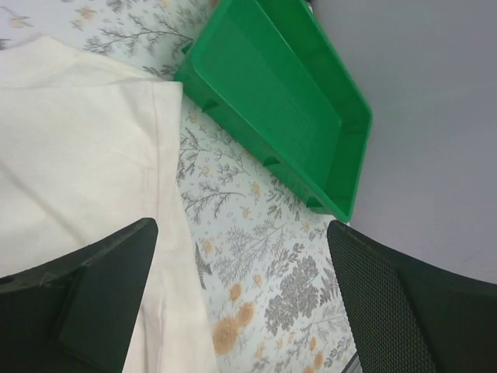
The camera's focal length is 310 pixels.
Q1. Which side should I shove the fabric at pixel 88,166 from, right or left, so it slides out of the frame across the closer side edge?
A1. right

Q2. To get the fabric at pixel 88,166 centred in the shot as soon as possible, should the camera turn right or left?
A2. left

